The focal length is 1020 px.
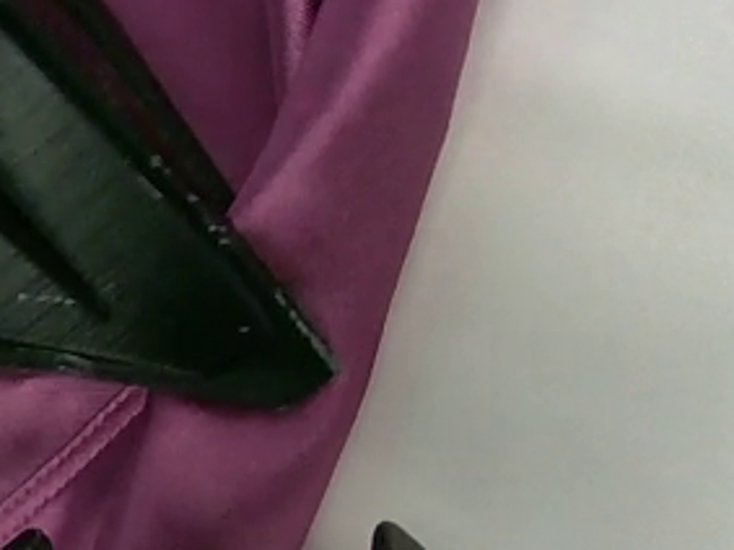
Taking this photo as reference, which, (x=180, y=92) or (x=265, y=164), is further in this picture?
(x=180, y=92)

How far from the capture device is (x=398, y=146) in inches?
6.49

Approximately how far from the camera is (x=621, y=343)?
15.9cm

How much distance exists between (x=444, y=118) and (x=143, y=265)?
55 mm

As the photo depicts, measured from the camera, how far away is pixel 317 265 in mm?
162

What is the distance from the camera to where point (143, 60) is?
18.0 centimetres

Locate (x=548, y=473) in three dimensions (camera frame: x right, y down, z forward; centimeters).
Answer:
(2.8, 3.1, 16.2)

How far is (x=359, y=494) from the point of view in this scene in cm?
17.3

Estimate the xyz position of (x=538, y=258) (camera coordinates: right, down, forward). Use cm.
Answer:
(2.6, -0.2, 16.5)

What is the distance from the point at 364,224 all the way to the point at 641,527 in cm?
6.3

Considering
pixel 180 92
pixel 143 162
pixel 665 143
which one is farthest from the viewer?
pixel 180 92

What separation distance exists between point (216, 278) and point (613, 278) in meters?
0.060

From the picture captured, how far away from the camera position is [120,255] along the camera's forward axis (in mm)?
143

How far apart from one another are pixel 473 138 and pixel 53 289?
71 mm

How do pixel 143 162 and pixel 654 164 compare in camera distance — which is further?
pixel 654 164

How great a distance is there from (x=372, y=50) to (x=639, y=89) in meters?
0.040

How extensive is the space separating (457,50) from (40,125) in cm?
6.8

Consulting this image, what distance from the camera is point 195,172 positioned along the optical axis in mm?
167

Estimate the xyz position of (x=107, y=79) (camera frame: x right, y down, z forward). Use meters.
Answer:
(-0.035, -0.026, 0.139)

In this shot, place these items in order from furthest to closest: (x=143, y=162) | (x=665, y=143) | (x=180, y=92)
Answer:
(x=180, y=92) > (x=665, y=143) > (x=143, y=162)

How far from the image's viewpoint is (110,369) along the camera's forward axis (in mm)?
152

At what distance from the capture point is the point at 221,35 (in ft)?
0.622

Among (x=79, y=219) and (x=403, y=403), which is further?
(x=403, y=403)
